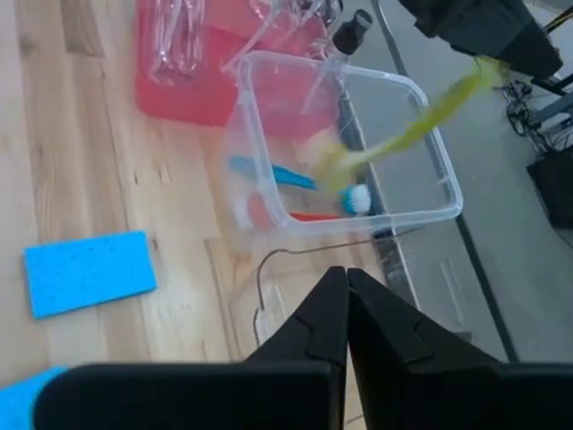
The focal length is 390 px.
Operator: From the camera, how far is the spot at (484, 179)?
Robot: 2.198 m from the camera.
Operator: the depth at the spot at (388, 392)?
Robot: Approximately 0.067 m.
Operator: Length of the straight line joining the spot at (442, 65) and the spot at (388, 392)?
Robot: Roughly 2.892 m in a straight line.
Operator: Report the depth value at the spot at (240, 176).
Robot: I'd say 0.450 m.
Operator: Checking: how far is the spot at (541, 290) from my camera right now?
Robot: It's about 2.025 m away.
Operator: I want to know how far the spot at (273, 277) is from the spot at (541, 290).
Robot: They're about 2.127 m apart.
Operator: Which of these is closer to the viewer: the spot at (442, 65) or the spot at (273, 277)?
Robot: Should be the spot at (273, 277).
Operator: How far into the scene is the spot at (88, 330), counting from the camera?
Robot: Maybe 0.367 m.
